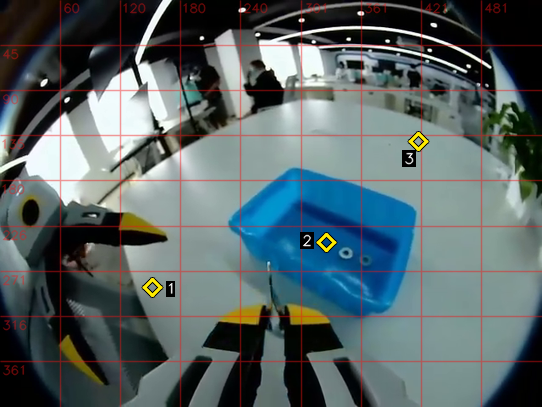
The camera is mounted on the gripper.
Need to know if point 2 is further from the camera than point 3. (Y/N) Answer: N
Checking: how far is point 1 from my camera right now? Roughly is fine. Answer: 20 cm
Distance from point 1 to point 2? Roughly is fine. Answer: 24 cm
